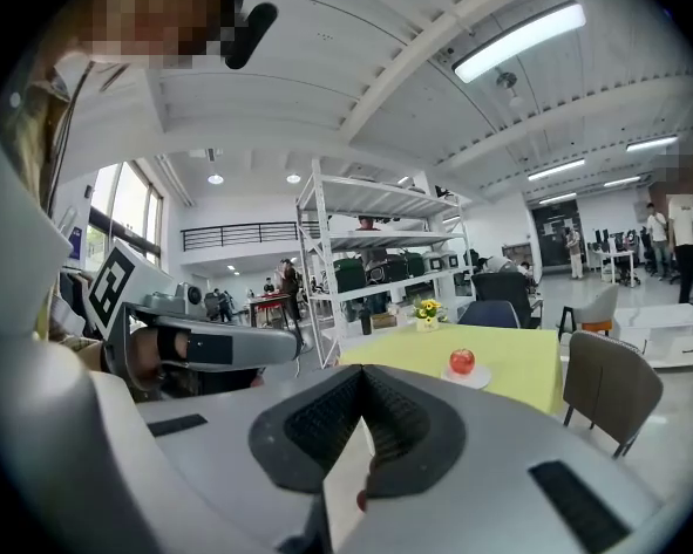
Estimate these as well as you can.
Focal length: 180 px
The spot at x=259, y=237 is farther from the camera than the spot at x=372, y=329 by 17.1 feet.
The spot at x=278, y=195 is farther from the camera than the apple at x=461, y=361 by 21.6 feet.
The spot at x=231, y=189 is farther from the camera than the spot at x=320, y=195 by 15.4 feet.
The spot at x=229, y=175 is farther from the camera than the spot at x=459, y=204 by 10.0 feet.
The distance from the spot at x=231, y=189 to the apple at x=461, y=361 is 26.6 feet.
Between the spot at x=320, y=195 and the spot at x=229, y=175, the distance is 20.5 feet.
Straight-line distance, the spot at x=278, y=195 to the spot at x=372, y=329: 24.7 feet.
